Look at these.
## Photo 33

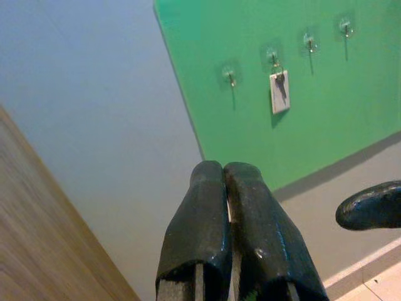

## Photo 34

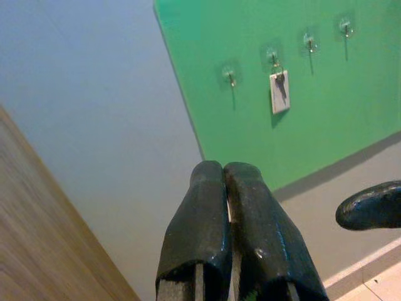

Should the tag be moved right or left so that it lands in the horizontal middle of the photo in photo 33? left
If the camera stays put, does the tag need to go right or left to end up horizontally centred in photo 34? left
